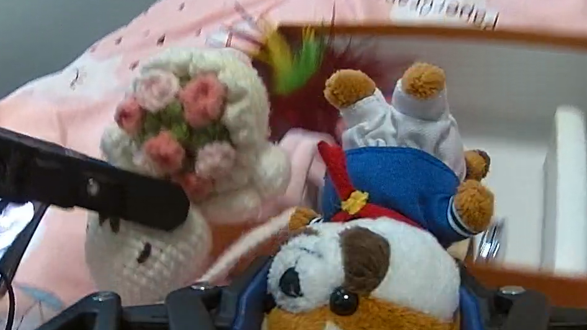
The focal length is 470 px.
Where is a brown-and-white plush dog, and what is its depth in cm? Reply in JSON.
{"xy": [365, 295], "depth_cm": 10.1}
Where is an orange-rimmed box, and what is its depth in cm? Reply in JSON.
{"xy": [530, 102], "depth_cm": 40.3}
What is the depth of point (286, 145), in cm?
30.3
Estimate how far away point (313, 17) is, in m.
0.553
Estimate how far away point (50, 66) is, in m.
1.185
